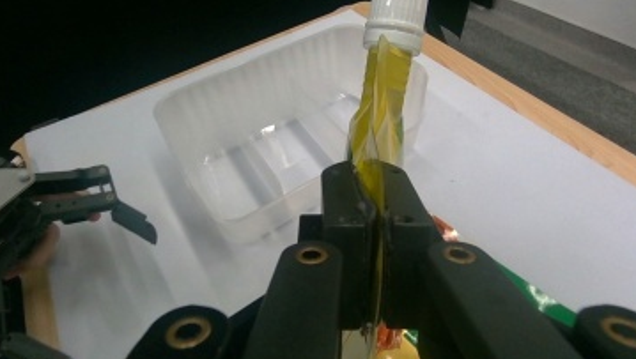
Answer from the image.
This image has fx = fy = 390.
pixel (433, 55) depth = 550 millimetres.
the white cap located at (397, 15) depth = 118 millimetres.
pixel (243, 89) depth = 404 millimetres.
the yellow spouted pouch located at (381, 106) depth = 110 millimetres.
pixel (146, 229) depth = 296 millimetres.
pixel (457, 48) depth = 1624 millimetres.
